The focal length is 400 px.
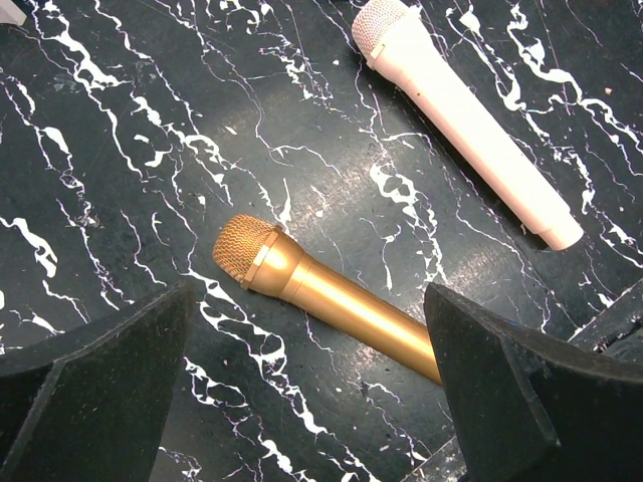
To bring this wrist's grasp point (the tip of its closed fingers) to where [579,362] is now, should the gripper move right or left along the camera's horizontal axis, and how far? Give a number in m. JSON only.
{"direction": "right", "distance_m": 0.053}

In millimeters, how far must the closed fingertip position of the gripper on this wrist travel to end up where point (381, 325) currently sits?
130

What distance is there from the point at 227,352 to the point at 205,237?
8.8cm

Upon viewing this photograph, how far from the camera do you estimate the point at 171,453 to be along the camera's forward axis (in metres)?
0.280

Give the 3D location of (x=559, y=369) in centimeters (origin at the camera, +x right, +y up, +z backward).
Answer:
(4.4, -2.3, -7.0)

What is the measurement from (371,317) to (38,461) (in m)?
0.215

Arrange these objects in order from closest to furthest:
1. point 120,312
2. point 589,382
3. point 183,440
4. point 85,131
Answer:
point 589,382 → point 120,312 → point 183,440 → point 85,131

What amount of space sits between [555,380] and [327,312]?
0.198 meters

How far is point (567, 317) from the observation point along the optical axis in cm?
30.7

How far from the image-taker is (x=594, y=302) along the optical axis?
1.016 feet

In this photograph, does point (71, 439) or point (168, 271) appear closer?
point (71, 439)

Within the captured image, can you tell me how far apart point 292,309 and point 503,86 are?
0.829 ft

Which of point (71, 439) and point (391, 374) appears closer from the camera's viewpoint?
point (71, 439)

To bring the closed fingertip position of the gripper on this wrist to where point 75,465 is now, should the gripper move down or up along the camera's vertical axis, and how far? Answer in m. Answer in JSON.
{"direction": "down", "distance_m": 0.026}

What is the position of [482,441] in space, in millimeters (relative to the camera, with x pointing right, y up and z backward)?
(44, -51, -101)

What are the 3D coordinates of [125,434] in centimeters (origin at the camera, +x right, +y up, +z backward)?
(-4.7, -4.7, -9.6)

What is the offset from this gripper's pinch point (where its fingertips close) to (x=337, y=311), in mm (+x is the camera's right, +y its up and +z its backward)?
(17, -27, -114)

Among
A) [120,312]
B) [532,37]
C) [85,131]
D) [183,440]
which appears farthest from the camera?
[532,37]

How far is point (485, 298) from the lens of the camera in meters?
0.305

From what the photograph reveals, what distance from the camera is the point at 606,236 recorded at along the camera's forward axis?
1.037 ft

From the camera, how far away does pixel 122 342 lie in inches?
3.69

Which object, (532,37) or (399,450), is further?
(532,37)

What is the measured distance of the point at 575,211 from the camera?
31.7cm

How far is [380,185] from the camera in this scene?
12.21 inches

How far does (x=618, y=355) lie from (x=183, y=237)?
0.355 m

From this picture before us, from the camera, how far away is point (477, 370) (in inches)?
4.08

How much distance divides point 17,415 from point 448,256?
29.0 cm
